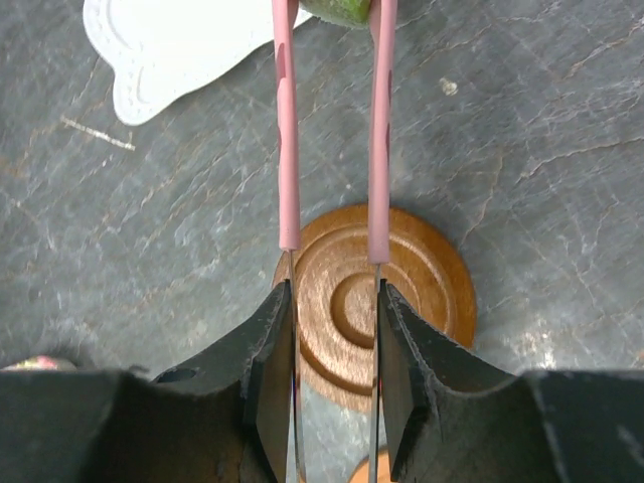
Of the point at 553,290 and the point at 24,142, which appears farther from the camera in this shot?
the point at 24,142

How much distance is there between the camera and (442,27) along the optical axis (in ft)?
0.697

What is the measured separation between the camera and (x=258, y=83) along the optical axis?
0.253 metres

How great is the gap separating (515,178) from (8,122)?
1.162ft

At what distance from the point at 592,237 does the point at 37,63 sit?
0.371m

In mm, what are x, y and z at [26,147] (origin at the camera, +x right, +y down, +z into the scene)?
(-215, -69, 327)

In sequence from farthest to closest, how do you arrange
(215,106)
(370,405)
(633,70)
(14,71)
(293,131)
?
(14,71) > (215,106) > (370,405) > (633,70) > (293,131)

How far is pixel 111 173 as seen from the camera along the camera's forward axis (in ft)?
0.977

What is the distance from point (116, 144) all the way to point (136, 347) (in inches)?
5.38

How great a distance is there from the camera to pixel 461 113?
211 mm

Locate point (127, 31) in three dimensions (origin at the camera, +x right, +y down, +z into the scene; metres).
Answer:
(-0.118, -0.127, 0.268)

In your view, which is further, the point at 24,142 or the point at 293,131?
the point at 24,142

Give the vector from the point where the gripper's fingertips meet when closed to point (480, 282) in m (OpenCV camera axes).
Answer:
(0.073, 0.003, 0.063)

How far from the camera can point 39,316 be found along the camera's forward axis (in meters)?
0.332

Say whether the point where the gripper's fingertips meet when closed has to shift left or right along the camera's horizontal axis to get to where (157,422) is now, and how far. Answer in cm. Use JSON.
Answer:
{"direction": "left", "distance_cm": 2.0}

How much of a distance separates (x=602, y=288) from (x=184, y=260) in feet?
0.761

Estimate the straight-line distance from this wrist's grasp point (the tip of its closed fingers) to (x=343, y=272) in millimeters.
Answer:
80

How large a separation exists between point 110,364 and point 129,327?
1.32 inches

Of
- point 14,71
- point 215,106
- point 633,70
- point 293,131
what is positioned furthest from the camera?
point 14,71

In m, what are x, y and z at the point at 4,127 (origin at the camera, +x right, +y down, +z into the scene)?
(-0.236, -0.085, 0.334)

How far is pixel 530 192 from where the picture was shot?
0.201 metres

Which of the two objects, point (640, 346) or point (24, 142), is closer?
point (640, 346)

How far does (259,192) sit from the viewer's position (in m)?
0.256

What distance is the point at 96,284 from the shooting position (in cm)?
30.9

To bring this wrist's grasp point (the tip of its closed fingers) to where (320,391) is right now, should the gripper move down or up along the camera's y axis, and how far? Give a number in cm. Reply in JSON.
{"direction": "down", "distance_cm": 6.5}

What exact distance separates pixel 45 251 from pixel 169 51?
0.175 m

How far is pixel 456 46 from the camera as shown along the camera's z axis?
0.691ft
